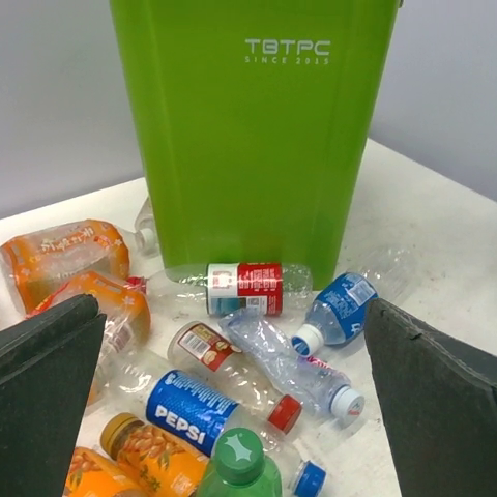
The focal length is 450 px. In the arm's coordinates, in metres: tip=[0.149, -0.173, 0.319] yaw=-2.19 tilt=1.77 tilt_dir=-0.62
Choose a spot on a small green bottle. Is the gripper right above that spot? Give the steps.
Small green bottle: pixel (240, 475)
Spot straight below the gripper: below the image
Error right in the image ≈ 0.004 m
Error up in the image ≈ 0.017 m
Image right, in the arm's axes = (cos(yaw), sin(yaw)) = (cos(-2.19), sin(-2.19)) = (-0.580, -0.814)
Image up, in the arm's axes = (-sin(yaw), cos(yaw)) = (0.814, -0.580)
Move = error right × image right + error up × image up = 0.004 × (-0.580, -0.814) + 0.017 × (0.814, -0.580) = (0.012, -0.013) m
Goal = tip + move = (0.149, -0.173) + (0.012, -0.013) = (0.161, -0.186) m
Length of the move = √(0.012² + (-0.013)²) = 0.018 m
Lined up (within 0.02 m)? 0.018 < 0.02, so yes
